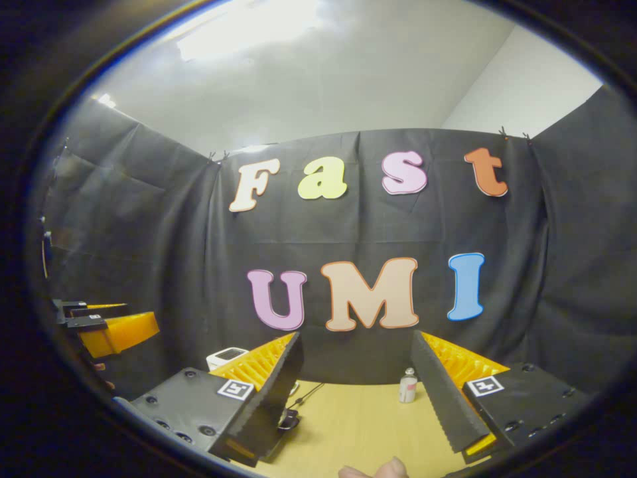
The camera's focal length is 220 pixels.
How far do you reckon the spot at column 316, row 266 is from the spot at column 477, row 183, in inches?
I'd say 31.6 in.
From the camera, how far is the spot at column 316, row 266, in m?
0.837 m, roughly.
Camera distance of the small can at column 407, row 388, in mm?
Close to 493 mm.
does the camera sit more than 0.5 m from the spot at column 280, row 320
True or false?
True.
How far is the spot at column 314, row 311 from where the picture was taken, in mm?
805 mm or so.
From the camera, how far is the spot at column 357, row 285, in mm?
I'd estimate 767 mm.
